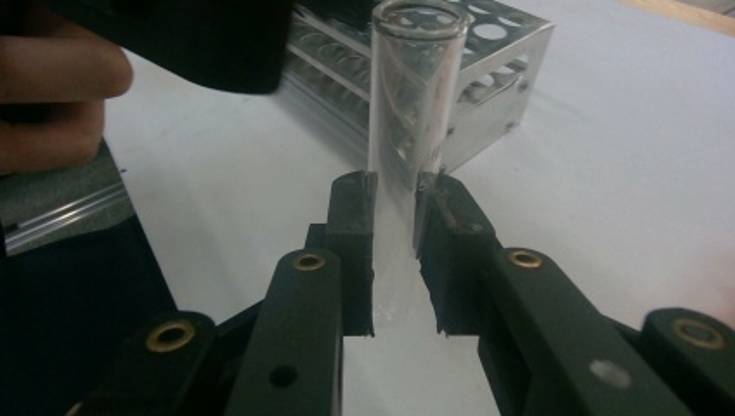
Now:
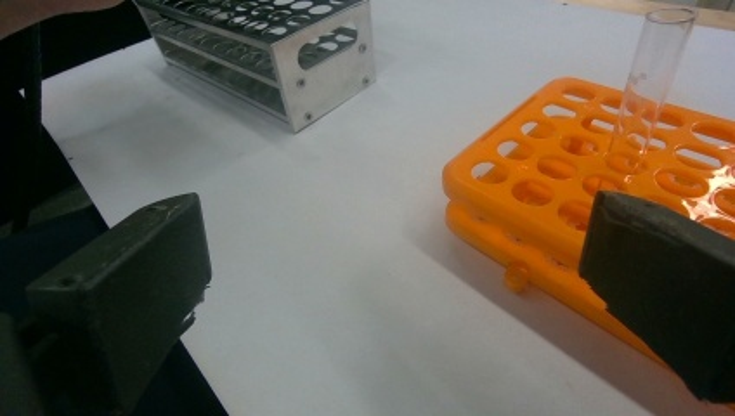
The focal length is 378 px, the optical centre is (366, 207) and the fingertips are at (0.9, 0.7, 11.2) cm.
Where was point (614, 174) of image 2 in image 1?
out of view
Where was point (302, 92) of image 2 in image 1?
[448, 142]
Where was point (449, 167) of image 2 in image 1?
out of view
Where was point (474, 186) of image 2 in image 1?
out of view
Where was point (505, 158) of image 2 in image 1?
out of view
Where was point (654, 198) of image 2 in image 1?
out of view
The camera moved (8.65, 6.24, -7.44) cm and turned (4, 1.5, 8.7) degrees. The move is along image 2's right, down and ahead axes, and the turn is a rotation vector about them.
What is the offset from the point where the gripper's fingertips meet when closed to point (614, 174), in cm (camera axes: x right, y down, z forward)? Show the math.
Same point in image 1: out of view, so can't triangulate
Depth ≈ 17.3 cm
Right of the camera = (x - centre x) × depth / focal length = (614 - 366) × 17.3 / 378 = 11.4 cm
Down from the camera = (y - centre y) × depth / focal length = (174 - 207) × 17.3 / 378 = -1.5 cm
Offset = (right, down, depth) - fingertips = (11.4, -1.5, 17.3) - (0.9, 0.7, 11.2) = (10.5, -2.2, 6.1) cm
Is that point where the fingertips would close? no
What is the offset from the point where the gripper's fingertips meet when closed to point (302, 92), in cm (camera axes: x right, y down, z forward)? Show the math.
Same point in image 1: (448, 142)
Lens distortion: small
Without the rotation = (448, 142) rotated by (-4, -1.5, -8.7) degrees = (428, 158)
Disparity in x = 428 - 302 = 126 px
Pixels from centre = 428 - 366 = 62 px
Depth = (focal length × move right - pixels from centre × move ahead) / disparity = (378 × 8.65 - 62 × (-7.44)) / 126 = (3269.7 - (-461.28)) / 126 = 3730.98 / 126 = 29.6 cm
Right of the camera = (x - centre x) × depth / focal length = (302 - 366) × 29.6 / 378 = -5.0 cm
Down from the camera = (y - centre y) × depth / focal length = (92 - 207) × 29.6 / 378 = -9.0 cm
Offset = (right, down, depth) - fingertips = (-5.0, -9.0, 29.6) - (0.9, 0.7, 11.2) = (-5.9, -9.7, 18.4) cm
Is that point where the fingertips would close? no
